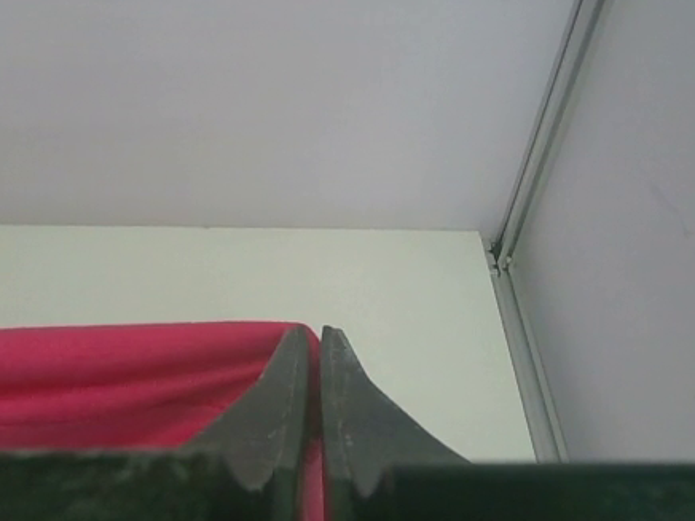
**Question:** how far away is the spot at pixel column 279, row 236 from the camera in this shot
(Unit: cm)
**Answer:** roughly 89.4 centimeters

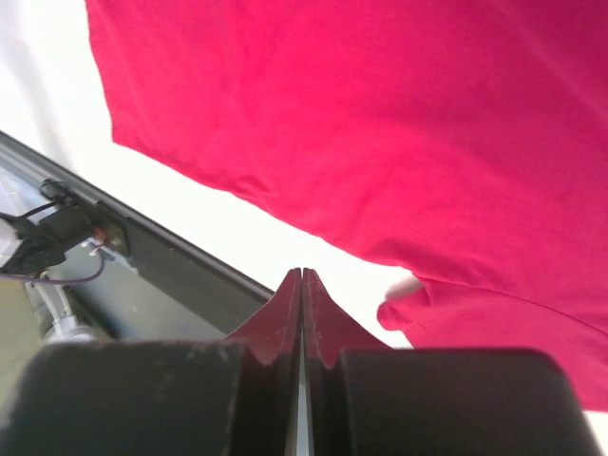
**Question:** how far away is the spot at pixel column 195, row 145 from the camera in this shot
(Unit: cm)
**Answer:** roughly 37.8 centimeters

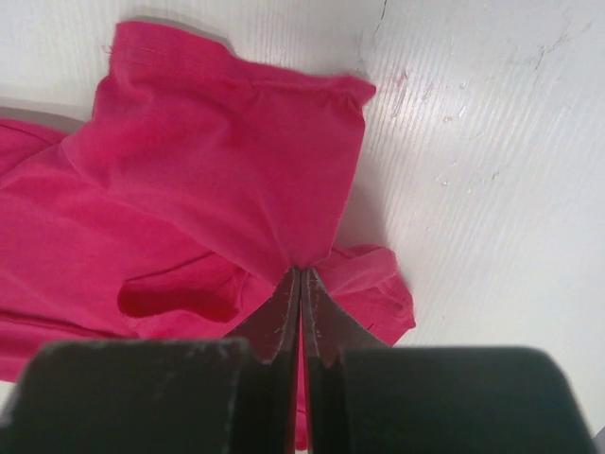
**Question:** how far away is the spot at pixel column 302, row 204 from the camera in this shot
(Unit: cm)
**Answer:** roughly 21.5 centimeters

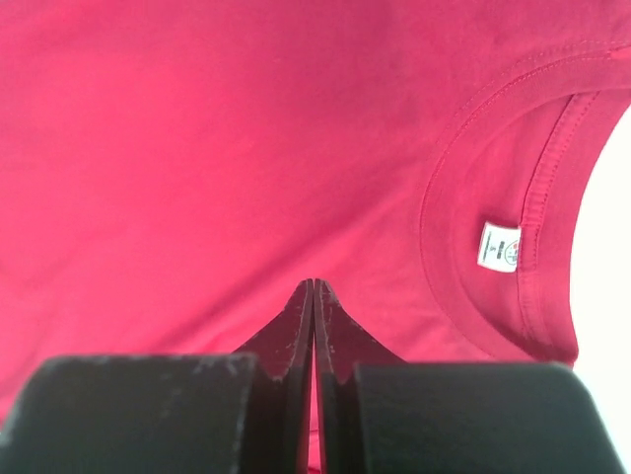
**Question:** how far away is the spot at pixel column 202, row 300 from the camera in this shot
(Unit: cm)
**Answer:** roughly 27.2 centimeters

